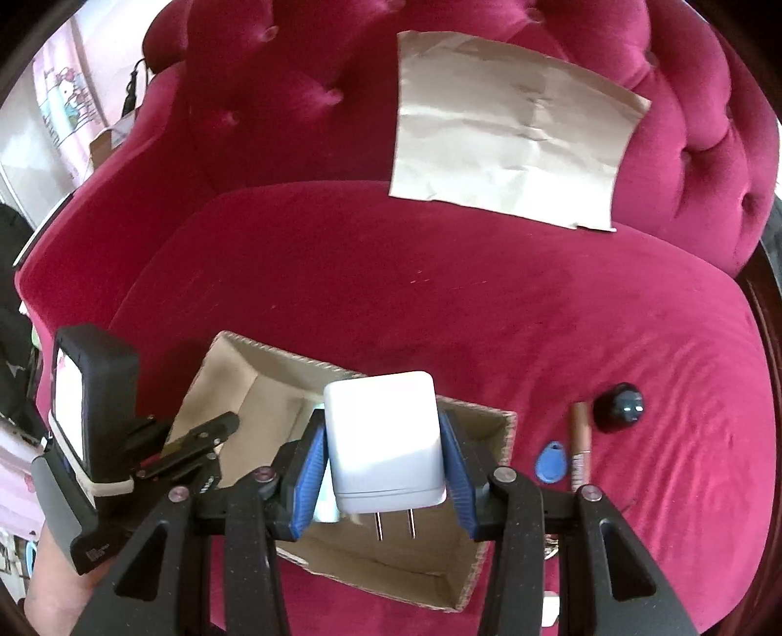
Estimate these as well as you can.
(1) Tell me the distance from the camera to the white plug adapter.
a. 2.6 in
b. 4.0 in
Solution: b. 4.0 in
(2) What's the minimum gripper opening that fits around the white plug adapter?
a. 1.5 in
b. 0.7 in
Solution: a. 1.5 in
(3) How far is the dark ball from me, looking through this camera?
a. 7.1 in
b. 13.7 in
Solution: a. 7.1 in
